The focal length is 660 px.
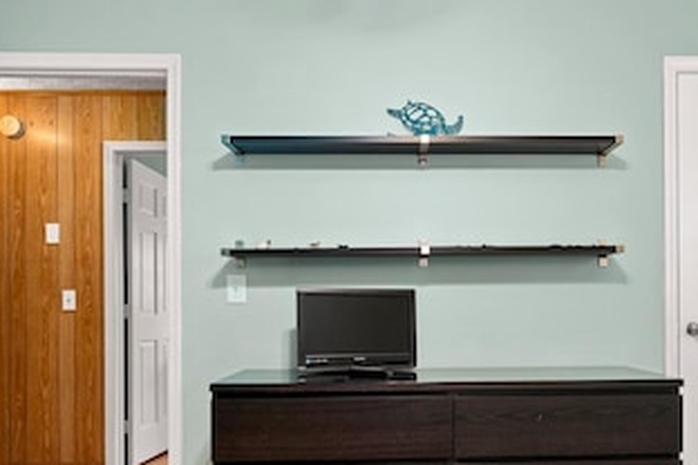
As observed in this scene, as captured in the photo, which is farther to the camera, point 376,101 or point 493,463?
point 376,101

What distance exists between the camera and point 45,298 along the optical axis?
4.45 metres

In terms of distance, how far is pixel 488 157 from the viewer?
296 centimetres

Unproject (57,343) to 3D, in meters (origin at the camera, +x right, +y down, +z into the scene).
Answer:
(-1.86, 0.74, 4.41)

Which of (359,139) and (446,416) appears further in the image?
(359,139)

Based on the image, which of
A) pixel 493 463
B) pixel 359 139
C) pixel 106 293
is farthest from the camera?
pixel 106 293

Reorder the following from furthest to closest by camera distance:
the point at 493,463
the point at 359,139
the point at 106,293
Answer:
1. the point at 106,293
2. the point at 359,139
3. the point at 493,463

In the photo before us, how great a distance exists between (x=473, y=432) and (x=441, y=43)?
1.73 meters

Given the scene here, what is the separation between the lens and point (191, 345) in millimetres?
2943

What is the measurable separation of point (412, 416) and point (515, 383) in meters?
0.38

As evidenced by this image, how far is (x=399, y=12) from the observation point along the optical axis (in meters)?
3.06

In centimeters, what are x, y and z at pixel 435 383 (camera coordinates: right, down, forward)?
(31, 53, 226)

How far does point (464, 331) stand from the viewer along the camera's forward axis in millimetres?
2884

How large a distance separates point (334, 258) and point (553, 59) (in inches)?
52.2

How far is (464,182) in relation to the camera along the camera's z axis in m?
2.96

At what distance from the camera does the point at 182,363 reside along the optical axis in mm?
2926

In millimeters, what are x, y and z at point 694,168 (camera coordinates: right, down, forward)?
(1568, -284, 2907)

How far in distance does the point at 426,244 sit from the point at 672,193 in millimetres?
1144

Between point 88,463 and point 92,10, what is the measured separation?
2.76 metres

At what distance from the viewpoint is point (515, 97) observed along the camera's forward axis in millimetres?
2994

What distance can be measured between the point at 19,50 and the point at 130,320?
1.89 metres

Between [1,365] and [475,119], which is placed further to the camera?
[1,365]

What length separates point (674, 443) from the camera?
2205 millimetres
